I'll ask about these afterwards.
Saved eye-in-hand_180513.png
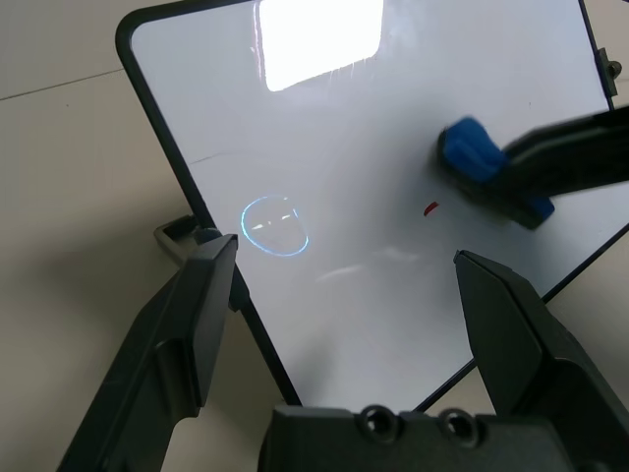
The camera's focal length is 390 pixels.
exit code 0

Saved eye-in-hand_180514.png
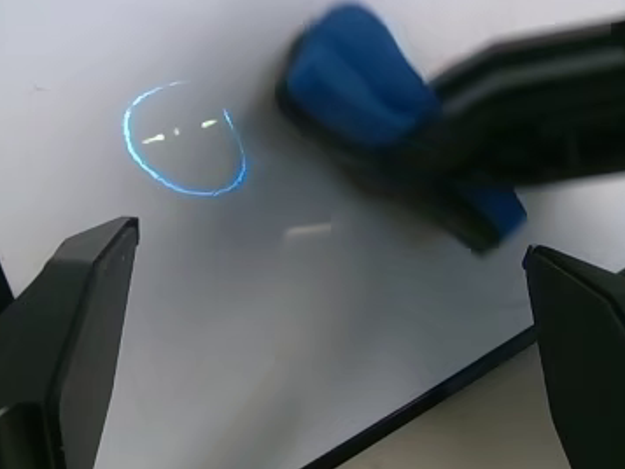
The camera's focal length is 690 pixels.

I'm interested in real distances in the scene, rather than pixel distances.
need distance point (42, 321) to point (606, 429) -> 77 millimeters
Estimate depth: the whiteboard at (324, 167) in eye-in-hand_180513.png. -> 166 millimeters
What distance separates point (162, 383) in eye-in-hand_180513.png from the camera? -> 78 millimeters
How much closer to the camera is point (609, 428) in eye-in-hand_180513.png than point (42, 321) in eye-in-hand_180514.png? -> 21 millimeters
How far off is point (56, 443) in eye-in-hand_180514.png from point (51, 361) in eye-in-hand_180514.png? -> 10 millimeters
